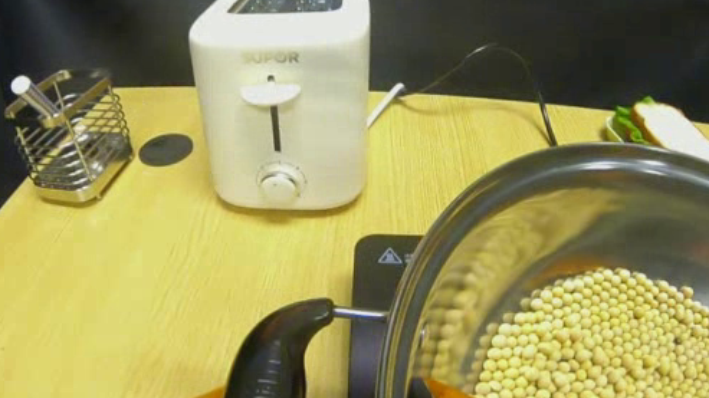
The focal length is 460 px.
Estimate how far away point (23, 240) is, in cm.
29.4
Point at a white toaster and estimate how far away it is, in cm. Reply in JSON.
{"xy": [282, 32], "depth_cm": 25.3}
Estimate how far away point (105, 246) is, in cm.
29.9
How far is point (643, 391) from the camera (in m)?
0.15
